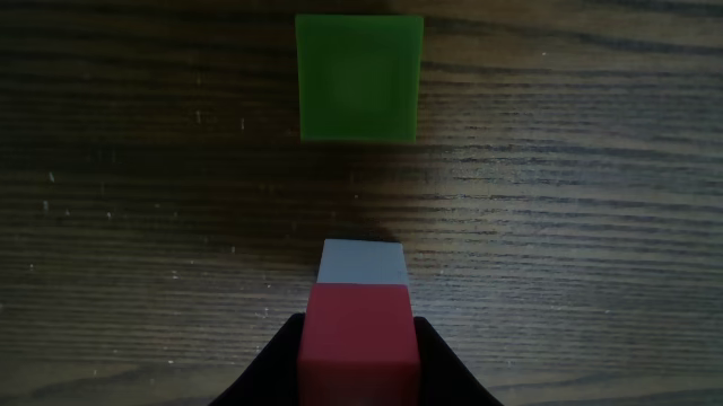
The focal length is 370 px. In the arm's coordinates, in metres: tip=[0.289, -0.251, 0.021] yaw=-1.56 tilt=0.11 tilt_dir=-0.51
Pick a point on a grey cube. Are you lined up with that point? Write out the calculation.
Grey cube: pixel (362, 262)
Spot straight below the gripper: (355, 274)
Error right in the image ≈ 0.002 m
Error up in the image ≈ 0.012 m
Image right, in the arm's axes = (cos(yaw), sin(yaw)) = (cos(-1.56), sin(-1.56)) = (0.011, -1.000)
Image up, in the arm's axes = (-sin(yaw), cos(yaw)) = (1.000, 0.011)
Move = error right * image right + error up * image up = 0.002 * (0.011, -1.000) + 0.012 * (1.000, 0.011) = (0.012, -0.002) m
Target = tip + move = (0.289, -0.251) + (0.012, -0.002) = (0.301, -0.253) m
Distance to move = sqrt(0.012^2 + (-0.002)^2) = 0.012 m
Lined up (within 0.02 m)? 0.012 < 0.02, so yes
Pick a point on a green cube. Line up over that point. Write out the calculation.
Green cube: pixel (359, 77)
Spot straight below the gripper: (355, 274)
Error right in the image ≈ 0.002 m
Error up in the image ≈ 0.065 m
Image right, in the arm's axes = (cos(yaw), sin(yaw)) = (cos(-1.56), sin(-1.56)) = (0.011, -1.000)
Image up, in the arm's axes = (-sin(yaw), cos(yaw)) = (1.000, 0.011)
Move = error right * image right + error up * image up = 0.002 * (0.011, -1.000) + 0.065 * (1.000, 0.011) = (0.065, -0.001) m
Target = tip + move = (0.289, -0.251) + (0.065, -0.001) = (0.354, -0.252) m
Distance to move = sqrt(0.065^2 + (-0.001)^2) = 0.065 m
Lined up before moving (within 0.02 m)? 0.065 >= 0.02, so no
